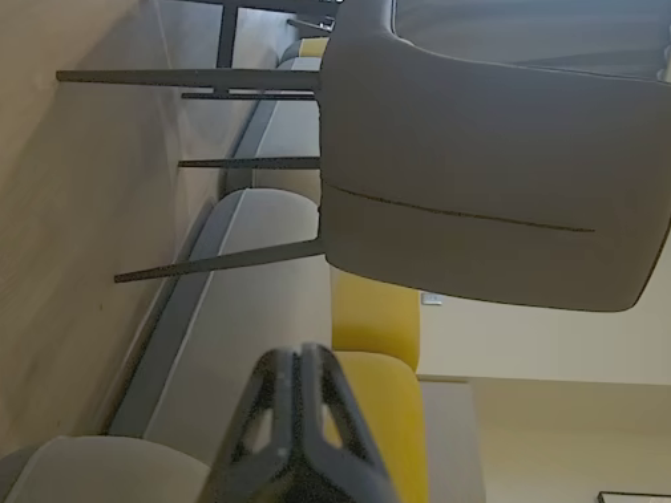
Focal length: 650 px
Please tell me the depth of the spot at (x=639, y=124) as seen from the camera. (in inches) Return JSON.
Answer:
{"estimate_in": 35}
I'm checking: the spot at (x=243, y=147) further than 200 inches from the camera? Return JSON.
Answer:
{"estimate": false}
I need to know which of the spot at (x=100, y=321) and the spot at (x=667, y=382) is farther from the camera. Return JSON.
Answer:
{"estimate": "spot at (x=667, y=382)"}
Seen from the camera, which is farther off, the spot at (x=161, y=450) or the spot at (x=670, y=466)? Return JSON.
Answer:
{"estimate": "spot at (x=670, y=466)"}
